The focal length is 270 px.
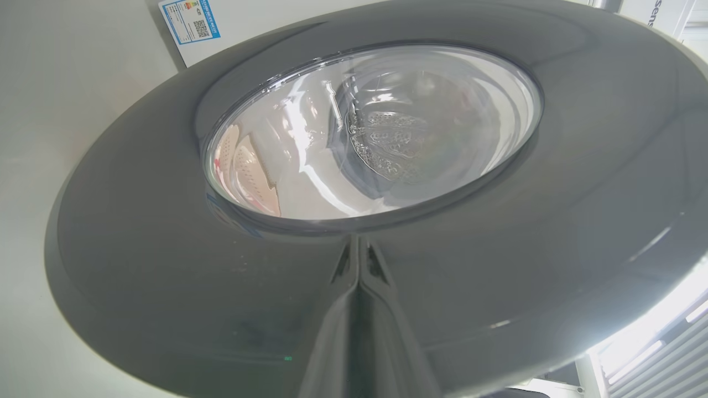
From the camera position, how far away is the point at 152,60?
1.531 feet

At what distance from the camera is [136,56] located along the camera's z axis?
46.0cm
